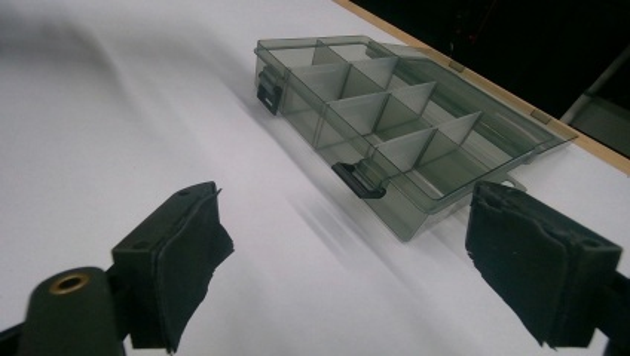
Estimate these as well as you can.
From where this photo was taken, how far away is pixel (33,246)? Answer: 0.151 m.
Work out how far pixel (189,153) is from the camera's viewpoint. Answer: 0.216 m.
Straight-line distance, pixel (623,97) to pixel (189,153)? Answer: 1.733 m.
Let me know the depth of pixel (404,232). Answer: 0.194 m.
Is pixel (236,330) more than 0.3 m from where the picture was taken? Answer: No.
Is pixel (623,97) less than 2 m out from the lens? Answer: Yes.
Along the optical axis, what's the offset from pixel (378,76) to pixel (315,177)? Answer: -0.080 m.
